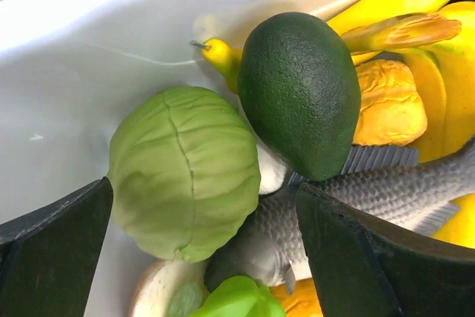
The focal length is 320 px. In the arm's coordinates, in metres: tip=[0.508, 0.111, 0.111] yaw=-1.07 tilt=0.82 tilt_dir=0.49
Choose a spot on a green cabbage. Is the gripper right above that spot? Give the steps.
Green cabbage: pixel (185, 176)
Going straight down, the gripper lands at: (202, 190)
Gap right in the image ≈ -0.007 m
Gap up in the image ≈ 0.007 m
Image right, in the arm's axes = (cos(yaw), sin(yaw)) = (cos(-1.07), sin(-1.07)) = (0.480, -0.877)
Image up, in the arm's axes = (-sin(yaw), cos(yaw)) = (0.877, 0.480)
Move = gap right × image right + gap up × image up = -0.007 × (0.480, -0.877) + 0.007 × (0.877, 0.480) = (0.003, 0.009) m
New position = tip + move = (0.508, 0.111) + (0.003, 0.009) = (0.511, 0.120) m
Length of the move = √(0.003² + 0.009²) = 0.009 m
Lined up (within 0.02 m)? 0.009 < 0.02, so yes
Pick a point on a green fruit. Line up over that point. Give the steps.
Green fruit: pixel (299, 88)
Going straight down, the gripper lands at: (202, 190)
Gap right in the image ≈ 0.046 m
Gap up in the image ≈ 0.048 m
Image right, in the arm's axes = (cos(yaw), sin(yaw)) = (cos(-1.07), sin(-1.07)) = (0.480, -0.877)
Image up, in the arm's axes = (-sin(yaw), cos(yaw)) = (0.877, 0.480)
Move = gap right × image right + gap up × image up = 0.046 × (0.480, -0.877) + 0.048 × (0.877, 0.480) = (0.064, -0.017) m
New position = tip + move = (0.508, 0.111) + (0.064, -0.017) = (0.572, 0.094) m
Length of the move = √(0.064² + (-0.017)²) = 0.066 m
Lined up before the move (within 0.02 m)? 0.066 ≥ 0.02, so no
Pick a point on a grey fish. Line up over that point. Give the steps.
Grey fish: pixel (402, 190)
Going straight down, the gripper lands at: (202, 190)
Gap right in the image ≈ 0.115 m
Gap up in the image ≈ -0.006 m
Image right, in the arm's axes = (cos(yaw), sin(yaw)) = (cos(-1.07), sin(-1.07)) = (0.480, -0.877)
Image up, in the arm's axes = (-sin(yaw), cos(yaw)) = (0.877, 0.480)
Move = gap right × image right + gap up × image up = 0.115 × (0.480, -0.877) + (-0.006) × (0.877, 0.480) = (0.050, -0.104) m
New position = tip + move = (0.508, 0.111) + (0.050, -0.104) = (0.558, 0.007) m
Length of the move = √(0.050² + (-0.104)²) = 0.115 m
Lined up before the move (within 0.02 m)? 0.115 ≥ 0.02, so no
